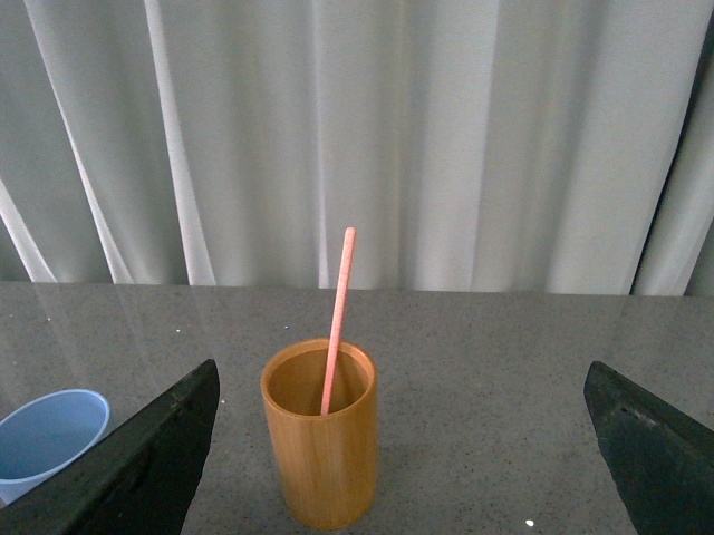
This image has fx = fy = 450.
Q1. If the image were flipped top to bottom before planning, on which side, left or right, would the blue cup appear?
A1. left

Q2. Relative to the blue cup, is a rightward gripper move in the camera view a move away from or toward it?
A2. away from

